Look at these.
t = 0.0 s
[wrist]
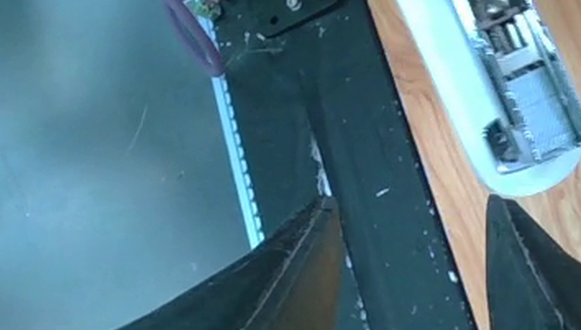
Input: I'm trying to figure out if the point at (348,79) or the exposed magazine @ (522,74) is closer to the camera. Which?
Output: the exposed magazine @ (522,74)
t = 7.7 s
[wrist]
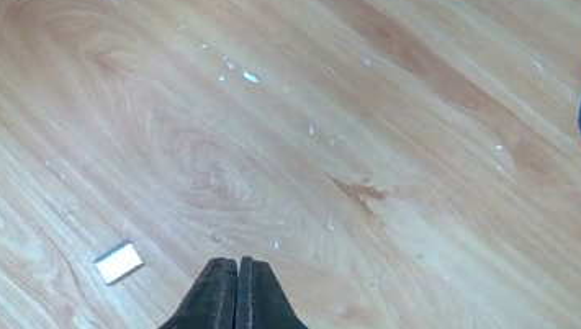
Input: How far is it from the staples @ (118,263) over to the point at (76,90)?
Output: 0.087 meters
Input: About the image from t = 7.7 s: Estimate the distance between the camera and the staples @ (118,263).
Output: 0.319 meters
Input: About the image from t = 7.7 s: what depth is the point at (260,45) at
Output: 0.332 meters
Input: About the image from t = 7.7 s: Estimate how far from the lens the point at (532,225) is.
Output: 0.310 meters
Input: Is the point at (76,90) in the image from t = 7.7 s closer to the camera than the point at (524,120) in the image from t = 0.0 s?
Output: no
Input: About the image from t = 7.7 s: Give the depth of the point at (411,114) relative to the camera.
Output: 0.322 meters
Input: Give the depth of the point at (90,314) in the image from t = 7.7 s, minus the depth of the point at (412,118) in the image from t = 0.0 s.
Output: -0.141 meters
